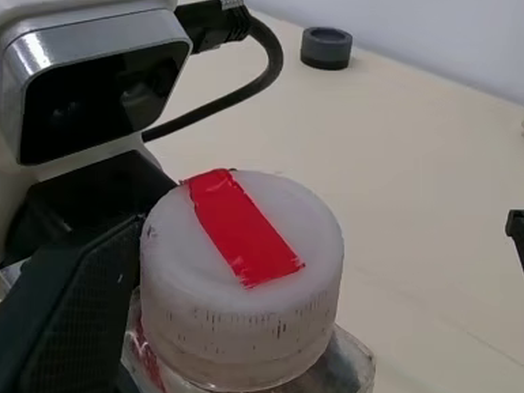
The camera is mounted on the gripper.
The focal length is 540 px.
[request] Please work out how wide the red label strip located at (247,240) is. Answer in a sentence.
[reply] The red label strip located at (247,240) is approximately 0.011 m in width.
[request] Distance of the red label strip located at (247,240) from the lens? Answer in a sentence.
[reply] As far as I can tell, the red label strip located at (247,240) is 0.099 m from the camera.
